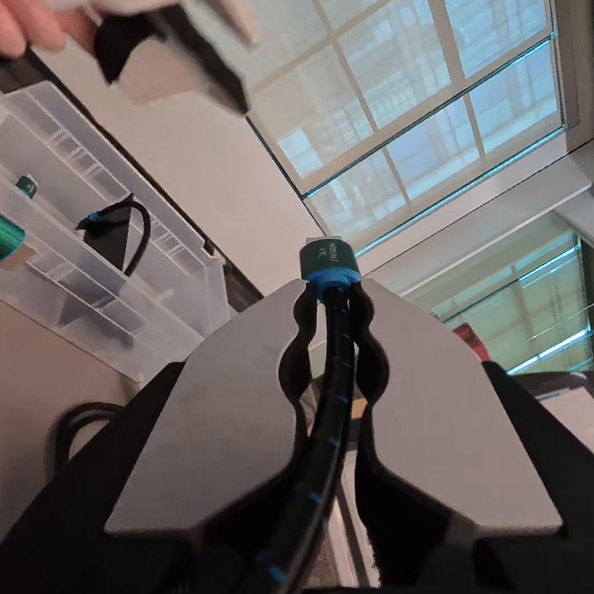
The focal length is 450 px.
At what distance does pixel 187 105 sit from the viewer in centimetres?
275.1

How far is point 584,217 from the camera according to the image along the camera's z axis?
3.17 meters

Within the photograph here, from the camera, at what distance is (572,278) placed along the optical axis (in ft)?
14.83

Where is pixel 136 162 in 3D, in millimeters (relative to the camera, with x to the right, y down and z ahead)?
(-960, -814, 2907)

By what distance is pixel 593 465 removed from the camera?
6.7 centimetres

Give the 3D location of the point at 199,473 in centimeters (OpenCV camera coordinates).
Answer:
(-1.5, 2.8, 7.3)

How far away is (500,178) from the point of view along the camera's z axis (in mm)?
3497

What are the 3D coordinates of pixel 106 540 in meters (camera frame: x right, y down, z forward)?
(-0.026, 0.034, 0.064)

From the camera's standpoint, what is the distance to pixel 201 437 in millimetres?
79

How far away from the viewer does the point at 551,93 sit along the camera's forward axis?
10.556ft

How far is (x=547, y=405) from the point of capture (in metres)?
0.46

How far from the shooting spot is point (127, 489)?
0.234 feet
